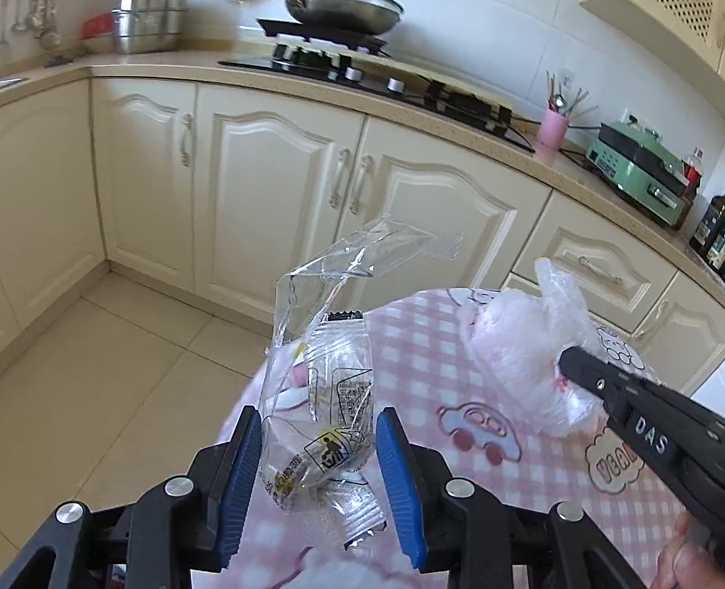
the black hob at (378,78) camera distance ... 82.8 cm
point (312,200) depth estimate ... 84.5 cm
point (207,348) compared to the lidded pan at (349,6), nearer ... the lidded pan at (349,6)
